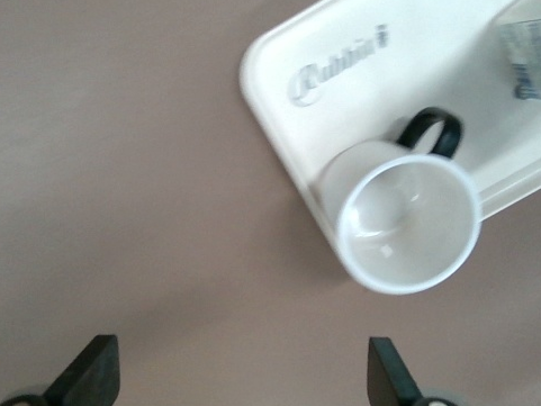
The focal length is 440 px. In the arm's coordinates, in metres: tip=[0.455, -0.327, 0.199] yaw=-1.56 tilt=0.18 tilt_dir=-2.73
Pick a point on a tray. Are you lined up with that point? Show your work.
Tray: at (399, 43)
Going straight down, the gripper lands at: (239, 209)
Error right in the image ~ 0.127 m
Error up in the image ~ 0.131 m
Image right, in the arm's axes = (cos(yaw), sin(yaw)) = (cos(-1.56), sin(-1.56)) = (0.011, -1.000)
Image up, in the arm's axes = (-sin(yaw), cos(yaw)) = (1.000, 0.011)
Move = error right * image right + error up * image up = 0.127 * (0.011, -1.000) + 0.131 * (1.000, 0.011) = (0.132, -0.126) m
Target = tip + move = (0.455, -0.327) + (0.132, -0.126) = (0.587, -0.453) m
Length of the move = sqrt(0.132**2 + (-0.126)**2) = 0.182 m
Lined up (within 0.02 m)? 0.182 >= 0.02, so no
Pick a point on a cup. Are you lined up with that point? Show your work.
Cup: at (403, 209)
Going straight down, the gripper lands at: (239, 209)
Error right in the image ~ 0.139 m
Error up in the image ~ -0.005 m
Image right, in the arm's axes = (cos(yaw), sin(yaw)) = (cos(-1.56), sin(-1.56)) = (0.011, -1.000)
Image up, in the arm's axes = (-sin(yaw), cos(yaw)) = (1.000, 0.011)
Move = error right * image right + error up * image up = 0.139 * (0.011, -1.000) + (-0.005) * (1.000, 0.011) = (-0.003, -0.139) m
Target = tip + move = (0.455, -0.327) + (-0.003, -0.139) = (0.452, -0.466) m
Length of the move = sqrt((-0.003)**2 + (-0.139)**2) = 0.139 m
Lined up (within 0.02 m)? 0.139 >= 0.02, so no
